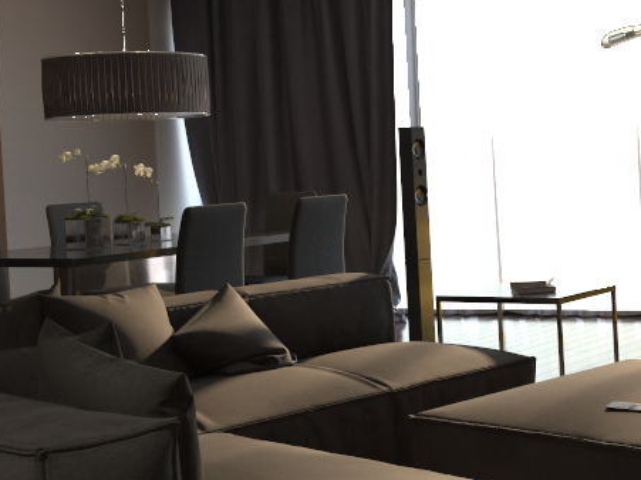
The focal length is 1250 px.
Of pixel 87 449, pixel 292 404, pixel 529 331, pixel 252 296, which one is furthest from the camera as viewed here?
pixel 529 331

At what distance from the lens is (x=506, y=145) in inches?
339

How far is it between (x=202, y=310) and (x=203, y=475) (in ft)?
5.73

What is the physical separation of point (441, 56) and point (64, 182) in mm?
2712

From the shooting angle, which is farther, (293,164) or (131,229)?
(293,164)

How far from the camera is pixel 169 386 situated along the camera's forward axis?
104 inches

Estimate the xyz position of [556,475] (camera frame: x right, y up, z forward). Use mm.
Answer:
(606, -618, 3256)

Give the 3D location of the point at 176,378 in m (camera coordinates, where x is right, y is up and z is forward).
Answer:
(-0.27, -0.27, 2.64)

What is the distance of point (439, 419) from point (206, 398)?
2.50ft

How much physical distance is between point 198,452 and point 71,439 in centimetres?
49

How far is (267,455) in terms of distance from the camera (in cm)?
322

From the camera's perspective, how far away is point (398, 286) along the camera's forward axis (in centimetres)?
912

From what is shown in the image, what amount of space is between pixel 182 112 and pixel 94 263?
0.97 m

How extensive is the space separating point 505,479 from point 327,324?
165 cm

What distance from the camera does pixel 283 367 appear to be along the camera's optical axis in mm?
4435

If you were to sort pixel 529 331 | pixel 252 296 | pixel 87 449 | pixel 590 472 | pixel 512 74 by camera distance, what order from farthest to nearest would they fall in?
1. pixel 512 74
2. pixel 529 331
3. pixel 252 296
4. pixel 590 472
5. pixel 87 449

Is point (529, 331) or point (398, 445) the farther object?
point (529, 331)

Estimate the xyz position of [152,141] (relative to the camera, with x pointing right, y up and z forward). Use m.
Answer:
(-1.21, 0.74, 9.85)

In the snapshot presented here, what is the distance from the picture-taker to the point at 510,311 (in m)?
8.65

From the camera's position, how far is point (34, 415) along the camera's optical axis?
2503 millimetres

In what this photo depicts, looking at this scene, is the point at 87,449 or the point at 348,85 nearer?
the point at 87,449

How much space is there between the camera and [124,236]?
6802 mm

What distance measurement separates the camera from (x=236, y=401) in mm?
3971
